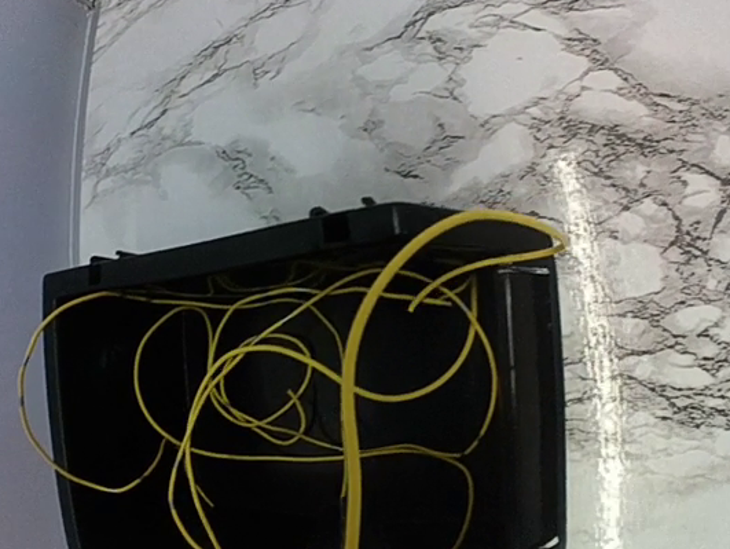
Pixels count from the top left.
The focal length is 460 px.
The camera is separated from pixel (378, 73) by 8.0 inches.
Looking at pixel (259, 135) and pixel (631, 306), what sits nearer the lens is pixel (631, 306).
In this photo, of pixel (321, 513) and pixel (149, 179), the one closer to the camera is pixel (321, 513).
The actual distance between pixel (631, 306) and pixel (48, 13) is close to 19.0 inches.
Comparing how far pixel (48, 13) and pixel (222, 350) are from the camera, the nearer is pixel (222, 350).
